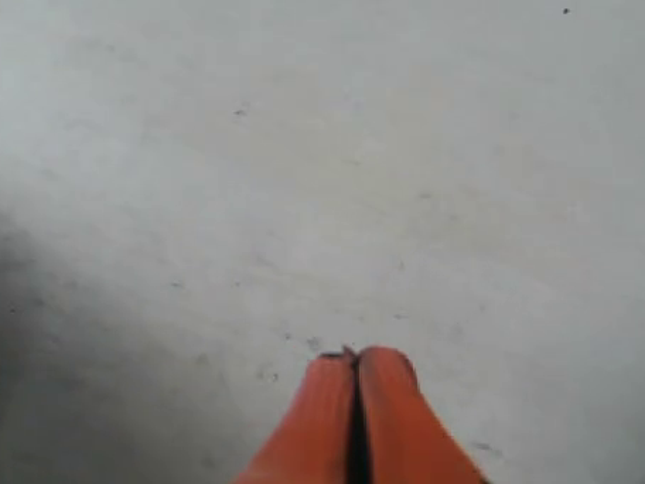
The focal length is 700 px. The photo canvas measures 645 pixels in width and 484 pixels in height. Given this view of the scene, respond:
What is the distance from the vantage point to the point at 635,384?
198mm

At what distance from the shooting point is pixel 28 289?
21.7 centimetres

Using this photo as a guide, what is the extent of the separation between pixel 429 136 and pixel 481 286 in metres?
0.05

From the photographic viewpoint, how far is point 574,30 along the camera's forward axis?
0.20 metres

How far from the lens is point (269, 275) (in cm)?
21.0

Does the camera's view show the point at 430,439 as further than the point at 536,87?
No

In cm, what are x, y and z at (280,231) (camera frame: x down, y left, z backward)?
(-0.3, 1.2, -21.0)

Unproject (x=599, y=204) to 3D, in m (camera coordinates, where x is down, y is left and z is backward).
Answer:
(-0.011, -0.081, -0.201)

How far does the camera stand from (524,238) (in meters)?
0.20

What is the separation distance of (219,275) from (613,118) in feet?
0.41

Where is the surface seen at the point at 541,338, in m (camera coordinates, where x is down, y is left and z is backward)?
(0.028, -0.064, -0.202)

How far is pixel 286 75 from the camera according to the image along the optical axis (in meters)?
0.21

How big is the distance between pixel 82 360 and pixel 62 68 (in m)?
0.09

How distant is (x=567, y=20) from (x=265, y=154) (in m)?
0.10

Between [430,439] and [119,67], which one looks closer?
[430,439]

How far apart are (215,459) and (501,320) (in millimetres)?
93

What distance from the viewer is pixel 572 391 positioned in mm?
200

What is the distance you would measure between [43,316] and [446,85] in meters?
0.14

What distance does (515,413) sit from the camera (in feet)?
0.66

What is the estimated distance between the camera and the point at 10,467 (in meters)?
0.22
